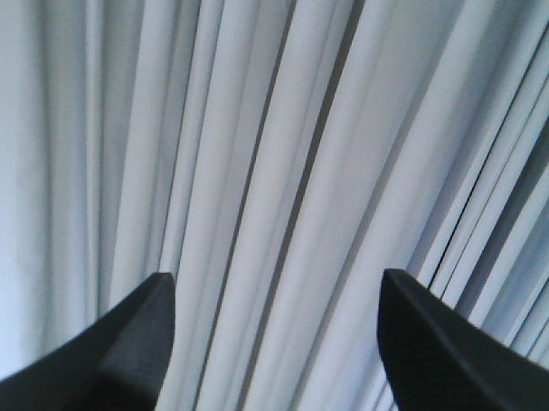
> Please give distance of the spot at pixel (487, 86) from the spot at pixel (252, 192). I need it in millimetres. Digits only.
469
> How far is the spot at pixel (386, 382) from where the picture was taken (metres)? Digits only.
1.057
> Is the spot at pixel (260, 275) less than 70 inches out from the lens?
yes
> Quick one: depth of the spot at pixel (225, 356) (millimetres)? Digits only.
1085
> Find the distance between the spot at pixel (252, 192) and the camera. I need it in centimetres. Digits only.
87.6
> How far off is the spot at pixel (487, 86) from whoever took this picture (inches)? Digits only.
31.3
